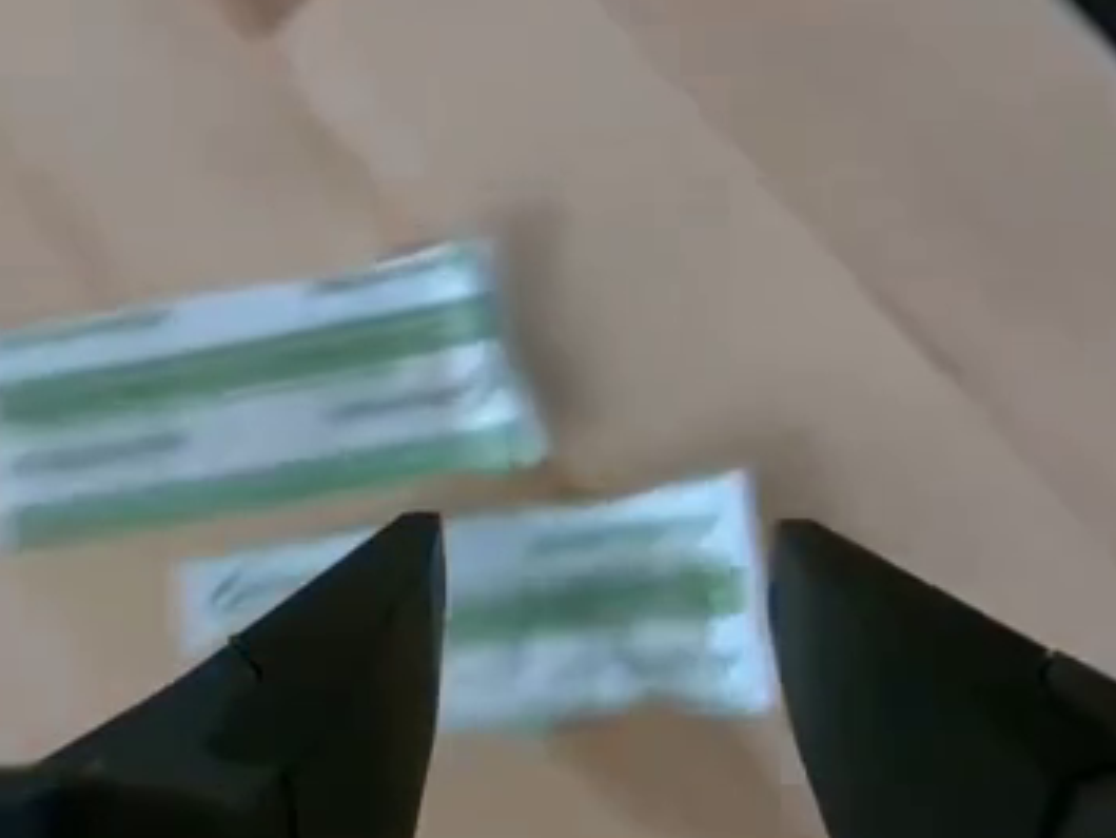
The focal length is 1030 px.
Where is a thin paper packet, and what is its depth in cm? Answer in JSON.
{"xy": [207, 406], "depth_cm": 16.4}
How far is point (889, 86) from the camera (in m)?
0.158
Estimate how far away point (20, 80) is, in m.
0.166
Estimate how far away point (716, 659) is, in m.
0.159
